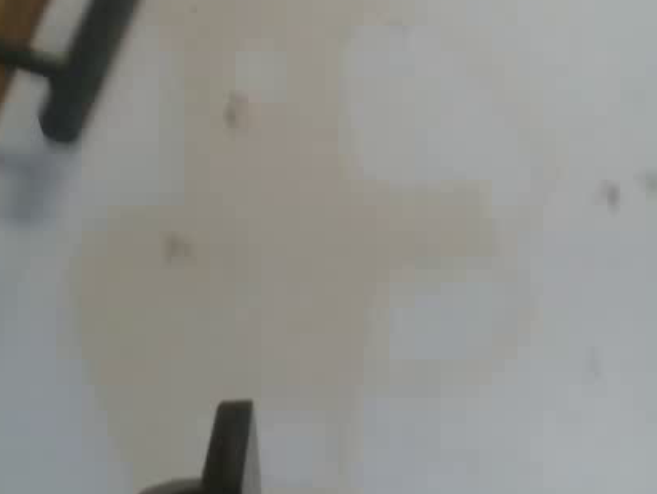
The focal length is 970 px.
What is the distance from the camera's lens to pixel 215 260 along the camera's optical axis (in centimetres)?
42.1

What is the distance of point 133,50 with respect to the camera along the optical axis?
45.6 centimetres

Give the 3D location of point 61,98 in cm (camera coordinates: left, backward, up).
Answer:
(10.2, -36.8, 5.7)

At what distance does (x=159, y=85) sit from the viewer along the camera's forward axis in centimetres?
45.1

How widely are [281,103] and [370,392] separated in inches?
5.60

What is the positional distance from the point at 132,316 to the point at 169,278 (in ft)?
0.07

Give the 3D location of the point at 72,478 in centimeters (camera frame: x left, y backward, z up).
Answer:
(10.2, -38.3, -9.2)

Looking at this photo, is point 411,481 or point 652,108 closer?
point 411,481

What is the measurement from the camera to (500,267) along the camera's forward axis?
430 millimetres

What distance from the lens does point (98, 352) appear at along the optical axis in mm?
402

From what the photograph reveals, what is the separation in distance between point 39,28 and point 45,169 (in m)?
0.07

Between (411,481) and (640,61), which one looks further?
(640,61)

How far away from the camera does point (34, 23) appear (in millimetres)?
450

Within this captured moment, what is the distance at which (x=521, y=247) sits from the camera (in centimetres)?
43.4

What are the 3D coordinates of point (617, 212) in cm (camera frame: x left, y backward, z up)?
(-13.0, -44.4, 1.5)

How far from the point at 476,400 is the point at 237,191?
0.14 m

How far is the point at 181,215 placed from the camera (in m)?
0.43

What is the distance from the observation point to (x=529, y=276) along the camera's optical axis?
0.43 m

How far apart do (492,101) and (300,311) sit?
0.14m

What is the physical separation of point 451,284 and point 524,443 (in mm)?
73

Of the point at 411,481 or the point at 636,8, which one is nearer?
the point at 411,481
